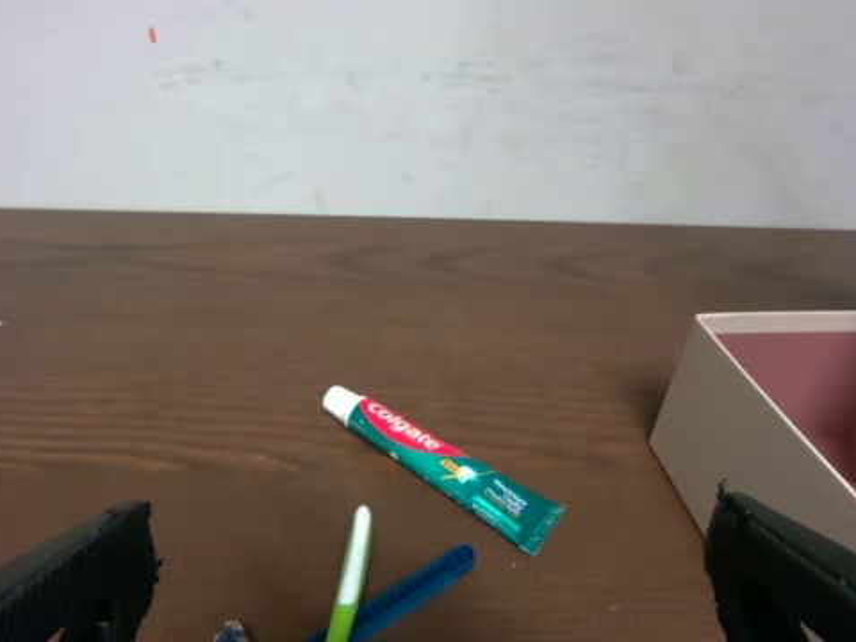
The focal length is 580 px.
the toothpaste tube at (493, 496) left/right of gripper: Right.
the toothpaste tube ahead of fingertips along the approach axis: 151 millimeters.
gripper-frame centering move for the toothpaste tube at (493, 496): 37 millimeters to the right, 133 millimeters down.
